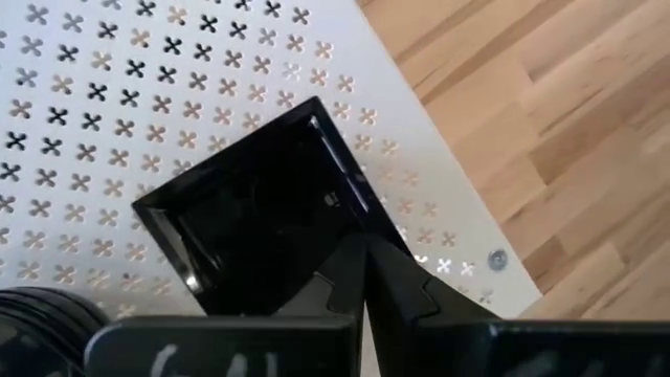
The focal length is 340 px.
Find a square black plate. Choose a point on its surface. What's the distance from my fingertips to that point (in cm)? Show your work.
Where the fingertips would meet: pixel (368, 250), depth ~ 11.0 cm
Square black plate: pixel (251, 214), depth ~ 13.2 cm
Ahead = object depth - fingertip depth = 13.2 - 11.0 = 2.2 cm
Right of the fingertips ~ -4.4 cm
Down from the fingertips ~ -1.0 cm
Straight-line distance = sqrt(ahead**2 + right**2 + down**2) = sqrt(2.2**2 + (-4.4)**2 + (-1.0)**2) = 5.0 cm
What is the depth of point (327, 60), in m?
0.14
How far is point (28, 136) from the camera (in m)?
0.12
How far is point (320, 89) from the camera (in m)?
0.14
